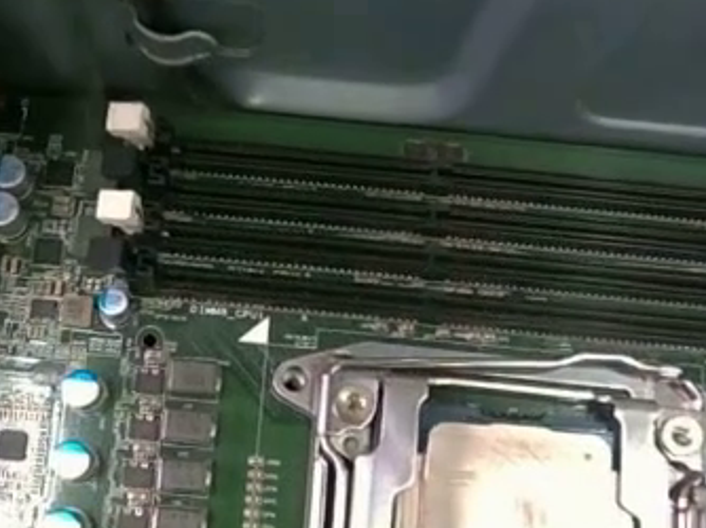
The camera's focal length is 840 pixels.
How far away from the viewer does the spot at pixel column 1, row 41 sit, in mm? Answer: 175 millimetres
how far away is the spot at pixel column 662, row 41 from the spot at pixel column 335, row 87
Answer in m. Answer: 0.067 metres
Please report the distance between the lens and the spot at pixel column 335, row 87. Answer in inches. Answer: 7.9 inches
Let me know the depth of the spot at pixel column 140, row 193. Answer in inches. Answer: 6.9 inches
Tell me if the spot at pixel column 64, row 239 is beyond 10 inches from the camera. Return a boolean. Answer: false
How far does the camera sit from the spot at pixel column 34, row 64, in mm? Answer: 185 millimetres
